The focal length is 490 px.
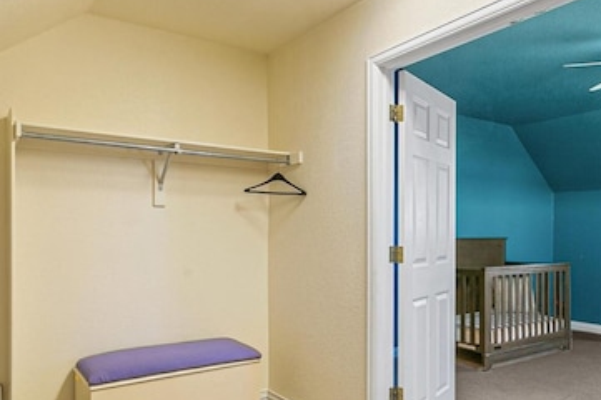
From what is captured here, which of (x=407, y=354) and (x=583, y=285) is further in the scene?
(x=583, y=285)

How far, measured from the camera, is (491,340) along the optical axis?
4.27 m

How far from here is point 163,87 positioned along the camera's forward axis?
3121 millimetres

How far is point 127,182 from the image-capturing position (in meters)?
2.93

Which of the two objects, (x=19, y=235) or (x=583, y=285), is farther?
(x=583, y=285)

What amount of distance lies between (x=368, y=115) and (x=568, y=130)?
13.2ft

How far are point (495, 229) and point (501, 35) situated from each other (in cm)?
310

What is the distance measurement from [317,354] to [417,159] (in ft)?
4.20

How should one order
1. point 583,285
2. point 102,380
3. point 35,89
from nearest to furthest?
point 102,380 → point 35,89 → point 583,285

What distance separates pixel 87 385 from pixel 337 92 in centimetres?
201

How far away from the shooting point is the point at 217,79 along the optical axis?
3314mm

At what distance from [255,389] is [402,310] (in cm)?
95

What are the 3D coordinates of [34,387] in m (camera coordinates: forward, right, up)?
(2.60, -1.43, -1.01)

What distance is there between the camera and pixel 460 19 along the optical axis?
2.12m

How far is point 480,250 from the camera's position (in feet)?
17.6

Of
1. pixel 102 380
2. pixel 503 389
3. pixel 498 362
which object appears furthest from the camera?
pixel 498 362

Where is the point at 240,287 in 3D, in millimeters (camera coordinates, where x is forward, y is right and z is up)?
(3283, -402, -596)

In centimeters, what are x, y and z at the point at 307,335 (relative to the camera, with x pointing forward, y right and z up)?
(298, 4, -84)

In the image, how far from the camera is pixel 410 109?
8.85ft

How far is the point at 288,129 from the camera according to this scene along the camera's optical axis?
3249 mm

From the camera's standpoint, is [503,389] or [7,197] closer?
[7,197]

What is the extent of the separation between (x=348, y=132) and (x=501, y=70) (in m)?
2.01

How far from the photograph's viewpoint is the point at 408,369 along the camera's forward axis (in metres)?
2.54
